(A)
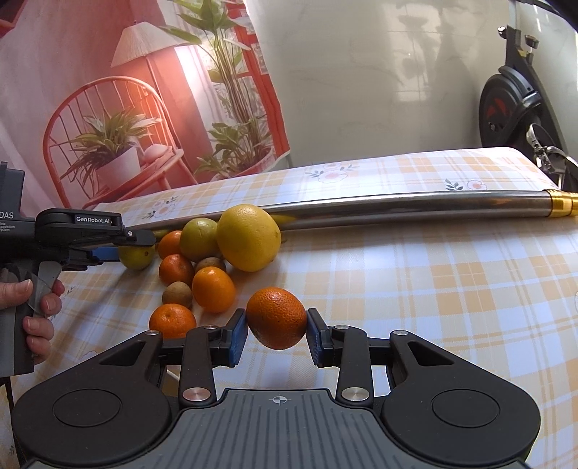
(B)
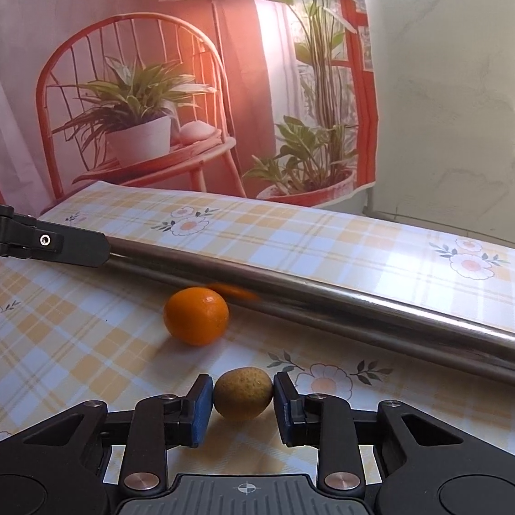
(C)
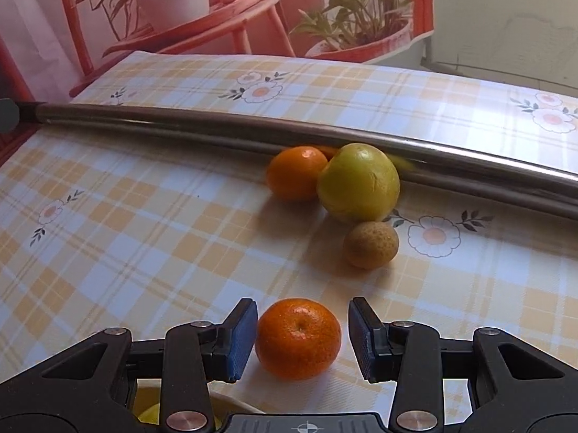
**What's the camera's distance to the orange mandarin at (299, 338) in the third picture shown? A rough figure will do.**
approximately 163 millimeters

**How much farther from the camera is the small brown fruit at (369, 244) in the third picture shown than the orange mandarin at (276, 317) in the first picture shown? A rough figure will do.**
75 millimeters

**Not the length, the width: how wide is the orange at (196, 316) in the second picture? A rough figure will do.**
approximately 41 millimeters

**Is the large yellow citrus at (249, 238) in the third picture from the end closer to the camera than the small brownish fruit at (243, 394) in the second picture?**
no

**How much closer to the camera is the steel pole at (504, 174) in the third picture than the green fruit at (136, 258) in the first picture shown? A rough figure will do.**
79 millimeters

